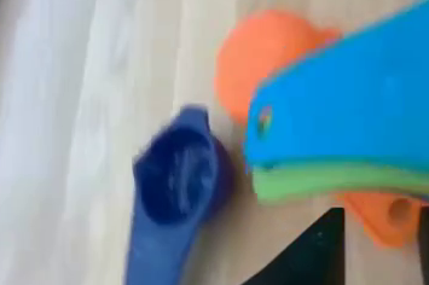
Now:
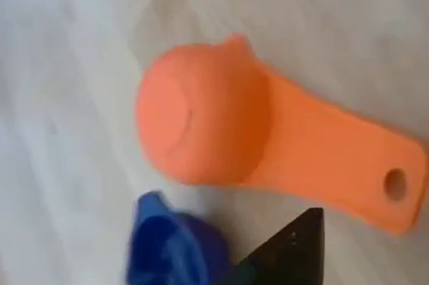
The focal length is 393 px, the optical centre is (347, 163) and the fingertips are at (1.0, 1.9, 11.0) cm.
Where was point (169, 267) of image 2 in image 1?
[176, 171]
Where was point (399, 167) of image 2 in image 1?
[404, 197]
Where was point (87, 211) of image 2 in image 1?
[121, 76]
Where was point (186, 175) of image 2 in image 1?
[240, 112]
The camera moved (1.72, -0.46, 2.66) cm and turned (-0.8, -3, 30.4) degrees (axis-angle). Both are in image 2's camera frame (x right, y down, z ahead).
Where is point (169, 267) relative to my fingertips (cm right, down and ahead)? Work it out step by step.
Same point in image 1: (176, 171)
Lens distortion: small
Corrected for the turn = (176, 171) rotated by (0.8, 3, -30.4) degrees = (225, 244)
Parallax in x = 225 - 169 = 56 px
Pixels from centre = 225 - 347 = -122 px
Depth = (focal length * move right - pixels from centre * move ahead) / parallax = (393 * 1.72 - (-122) * 2.66) / 56 = (675.96 - (-324.52)) / 56 = 1000.48 / 56 = 17.9 cm
Right of the camera = (x - centre x) * depth / focal length = (169 - 347) * 17.9 / 393 = -8.1 cm
Down from the camera = (y - centre y) * depth / focal length = (267 - 163) * 17.9 / 393 = 4.7 cm
Offset = (right, down, depth) - fingertips = (-8.1, 4.7, 17.9) - (1.0, 1.9, 11.0) = (-9.1, 2.8, 6.9) cm
Would the fingertips close on that exact spot? no
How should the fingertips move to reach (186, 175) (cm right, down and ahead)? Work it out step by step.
Same point in image 1: (240, 112)
Lens distortion: small
Corrected for the turn = (240, 112) rotated by (0.8, 3, -30.4) degrees = (249, 163)
Parallax in x = 249 - 186 = 63 px
Pixels from centre = 249 - 347 = -98 px
Depth = (focal length * move right - pixels from centre * move ahead) / parallax = (393 * 1.72 - (-98) * 2.66) / 63 = (675.96 - (-260.68)) / 63 = 936.64 / 63 = 14.9 cm
Right of the camera = (x - centre x) * depth / focal length = (186 - 347) * 14.9 / 393 = -6.1 cm
Down from the camera = (y - centre y) * depth / focal length = (175 - 163) * 14.9 / 393 = 0.5 cm
Offset = (right, down, depth) - fingertips = (-6.1, 0.5, 14.9) - (1.0, 1.9, 11.0) = (-7.1, -1.4, 3.9) cm
Would the fingertips close on that exact spot? no
